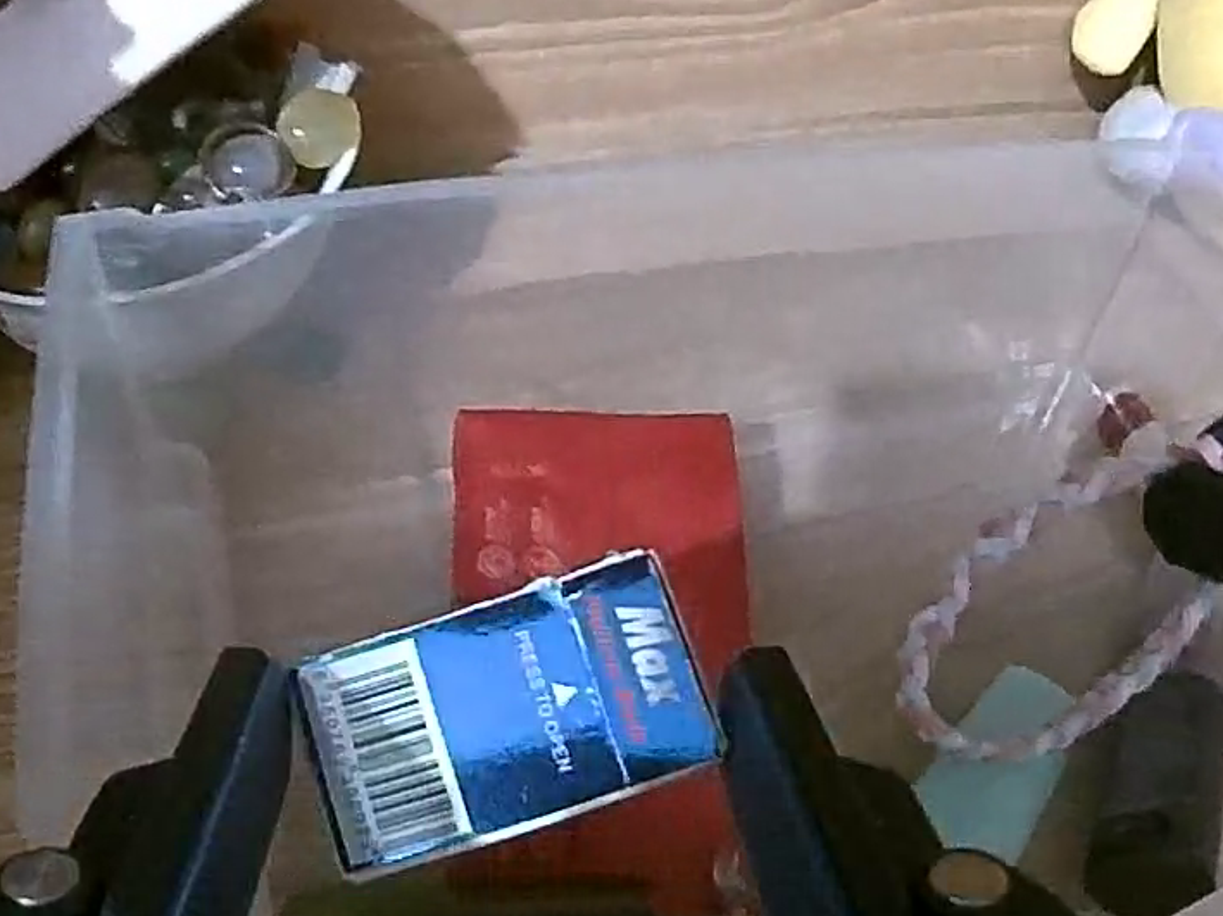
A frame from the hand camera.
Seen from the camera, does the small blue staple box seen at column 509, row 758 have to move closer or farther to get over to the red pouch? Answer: farther
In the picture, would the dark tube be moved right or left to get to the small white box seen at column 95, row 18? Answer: left
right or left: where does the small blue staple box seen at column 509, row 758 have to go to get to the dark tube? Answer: right
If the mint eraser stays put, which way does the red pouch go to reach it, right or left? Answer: right
